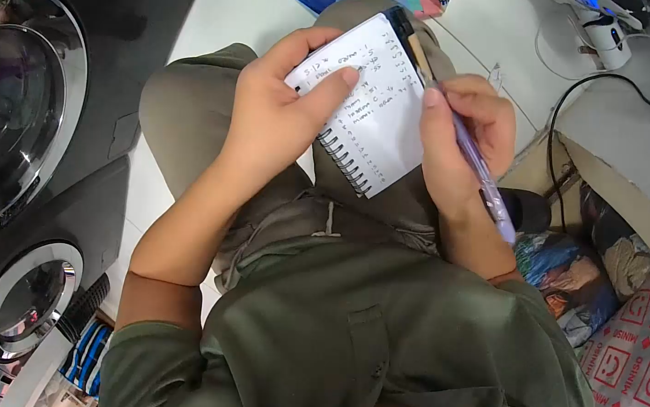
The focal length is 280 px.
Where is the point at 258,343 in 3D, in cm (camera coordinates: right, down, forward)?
(-4.6, 9.7, 17.6)

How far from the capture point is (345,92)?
0.18 metres

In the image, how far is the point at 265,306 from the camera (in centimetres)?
20.1

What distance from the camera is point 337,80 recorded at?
0.582 feet

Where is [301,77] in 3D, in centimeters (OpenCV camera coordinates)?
(-1.5, -8.5, 17.7)

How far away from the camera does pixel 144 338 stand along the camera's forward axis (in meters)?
0.17

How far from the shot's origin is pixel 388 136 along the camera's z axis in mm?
224

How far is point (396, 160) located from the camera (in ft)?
0.78

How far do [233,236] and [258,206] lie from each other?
0.169ft

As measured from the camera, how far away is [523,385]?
13.1cm

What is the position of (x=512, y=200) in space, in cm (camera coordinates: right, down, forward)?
(45.2, -1.2, 57.3)

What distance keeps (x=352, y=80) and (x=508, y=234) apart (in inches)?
5.97

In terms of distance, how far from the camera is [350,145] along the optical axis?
221 millimetres

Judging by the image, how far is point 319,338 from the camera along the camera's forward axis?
18.5cm
